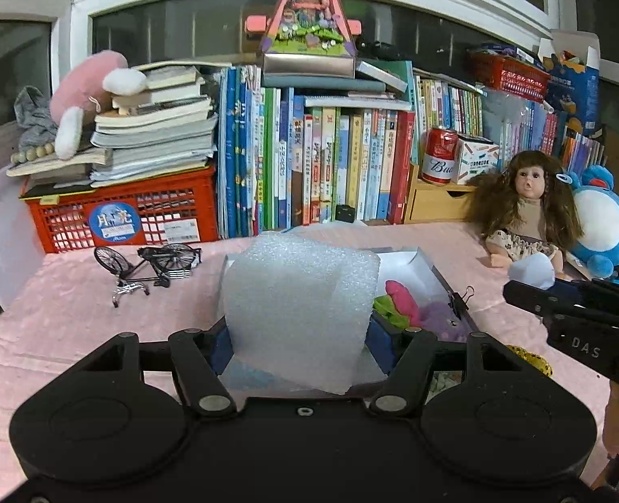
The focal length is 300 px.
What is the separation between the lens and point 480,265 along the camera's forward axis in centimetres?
48.1

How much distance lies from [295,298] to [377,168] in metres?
0.51

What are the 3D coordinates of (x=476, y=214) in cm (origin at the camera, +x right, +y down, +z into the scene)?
(37.1, -7.9, 59.4)

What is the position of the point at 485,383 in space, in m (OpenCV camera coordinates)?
(0.044, 0.033, 0.061)

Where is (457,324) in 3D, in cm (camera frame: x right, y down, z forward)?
(17.2, 8.6, 31.4)

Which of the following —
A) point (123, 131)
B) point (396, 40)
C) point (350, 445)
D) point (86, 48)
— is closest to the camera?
point (350, 445)

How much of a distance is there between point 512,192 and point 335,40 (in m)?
0.45

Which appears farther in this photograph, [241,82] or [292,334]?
[241,82]

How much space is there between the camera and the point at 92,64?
314 mm

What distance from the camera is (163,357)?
86 mm

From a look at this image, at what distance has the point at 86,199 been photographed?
16.05 inches

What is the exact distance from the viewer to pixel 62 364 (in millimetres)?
257

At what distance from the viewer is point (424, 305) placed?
0.39m

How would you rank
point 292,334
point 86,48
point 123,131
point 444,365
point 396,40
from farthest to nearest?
1. point 396,40
2. point 86,48
3. point 123,131
4. point 292,334
5. point 444,365

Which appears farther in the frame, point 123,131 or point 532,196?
point 532,196

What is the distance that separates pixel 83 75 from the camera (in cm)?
30.8

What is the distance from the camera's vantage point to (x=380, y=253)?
0.45m

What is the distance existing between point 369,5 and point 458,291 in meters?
0.68

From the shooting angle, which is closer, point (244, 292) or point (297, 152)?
point (244, 292)

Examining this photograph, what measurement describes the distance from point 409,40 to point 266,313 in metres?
0.86

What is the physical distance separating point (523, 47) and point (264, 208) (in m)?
0.92

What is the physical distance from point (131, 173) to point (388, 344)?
43.9 cm

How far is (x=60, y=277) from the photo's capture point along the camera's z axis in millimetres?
389
